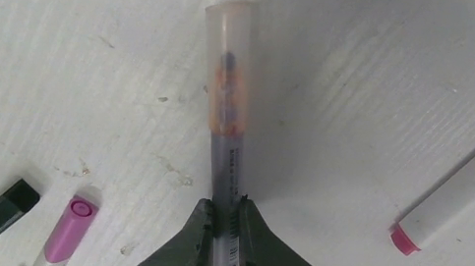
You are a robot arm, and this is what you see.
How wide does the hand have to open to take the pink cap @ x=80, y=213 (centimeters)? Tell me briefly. 1.2 cm wide.
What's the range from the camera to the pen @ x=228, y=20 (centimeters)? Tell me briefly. 12.0 cm.
